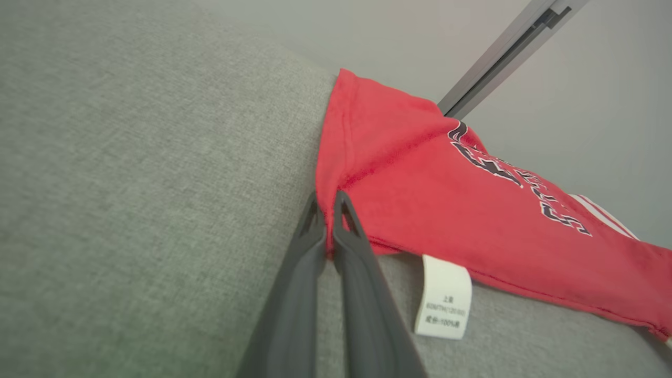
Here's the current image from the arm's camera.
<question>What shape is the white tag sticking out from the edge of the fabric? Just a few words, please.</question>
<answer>Roughly rectangular</answer>
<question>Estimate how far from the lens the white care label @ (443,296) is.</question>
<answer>4.2 inches</answer>
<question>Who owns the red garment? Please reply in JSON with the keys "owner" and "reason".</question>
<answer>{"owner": null, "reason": "I can't tell from the photo who owns it."}</answer>
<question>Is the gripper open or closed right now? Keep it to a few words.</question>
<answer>Closed, pinching the fabric</answer>
